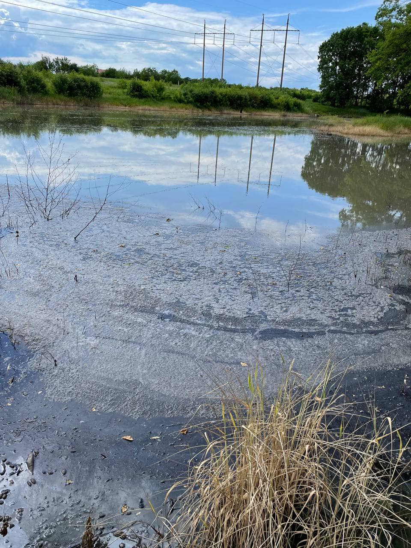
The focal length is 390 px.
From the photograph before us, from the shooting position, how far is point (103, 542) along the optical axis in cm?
194

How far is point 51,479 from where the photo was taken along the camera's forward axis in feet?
7.46

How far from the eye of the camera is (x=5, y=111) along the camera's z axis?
83.9 feet

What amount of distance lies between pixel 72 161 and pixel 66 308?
8.84 m

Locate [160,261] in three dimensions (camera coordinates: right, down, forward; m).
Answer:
(-0.62, -0.18, 5.50)

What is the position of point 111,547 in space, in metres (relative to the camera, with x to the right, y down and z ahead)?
(-0.46, 1.33, 1.92)

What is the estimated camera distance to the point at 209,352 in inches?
142

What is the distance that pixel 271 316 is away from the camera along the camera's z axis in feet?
14.0

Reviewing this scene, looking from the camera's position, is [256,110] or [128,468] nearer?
[128,468]

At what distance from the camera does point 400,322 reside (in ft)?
14.0

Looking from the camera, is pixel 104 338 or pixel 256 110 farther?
pixel 256 110

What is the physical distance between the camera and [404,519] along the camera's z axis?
210 cm

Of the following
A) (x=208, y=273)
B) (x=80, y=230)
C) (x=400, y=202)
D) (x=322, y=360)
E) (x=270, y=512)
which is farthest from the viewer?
(x=400, y=202)

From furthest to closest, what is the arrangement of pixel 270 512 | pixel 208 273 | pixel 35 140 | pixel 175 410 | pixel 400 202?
pixel 35 140 > pixel 400 202 > pixel 208 273 > pixel 175 410 > pixel 270 512

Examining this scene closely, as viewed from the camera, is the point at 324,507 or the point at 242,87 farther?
the point at 242,87

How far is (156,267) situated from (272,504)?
3.91 meters

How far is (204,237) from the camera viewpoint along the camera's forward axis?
21.5ft

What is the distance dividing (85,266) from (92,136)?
13619mm

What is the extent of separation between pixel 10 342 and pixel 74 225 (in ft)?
11.4

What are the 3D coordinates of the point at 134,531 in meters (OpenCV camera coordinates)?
(-0.35, 1.27, 1.94)

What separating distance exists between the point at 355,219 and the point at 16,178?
7.79 meters

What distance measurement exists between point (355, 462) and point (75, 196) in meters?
7.71

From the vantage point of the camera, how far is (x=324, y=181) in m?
11.8
